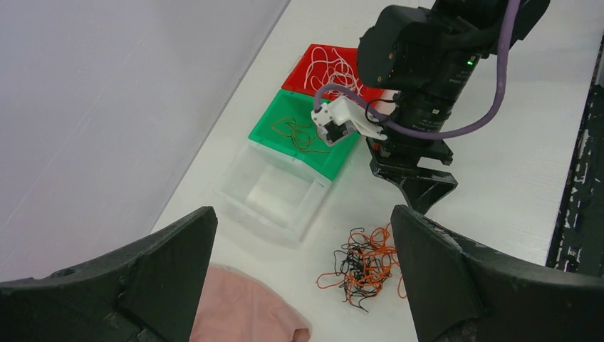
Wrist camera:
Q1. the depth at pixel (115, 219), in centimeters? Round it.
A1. 66 centimeters

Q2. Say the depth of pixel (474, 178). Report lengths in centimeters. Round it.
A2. 46 centimeters

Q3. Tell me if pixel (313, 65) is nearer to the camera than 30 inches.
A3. yes

